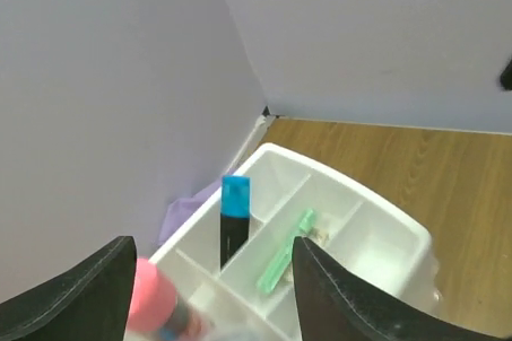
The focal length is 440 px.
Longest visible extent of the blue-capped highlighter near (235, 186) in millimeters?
65 millimetres
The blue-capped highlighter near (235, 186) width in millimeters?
24 millimetres
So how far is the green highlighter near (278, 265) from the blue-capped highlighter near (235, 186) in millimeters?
75 millimetres
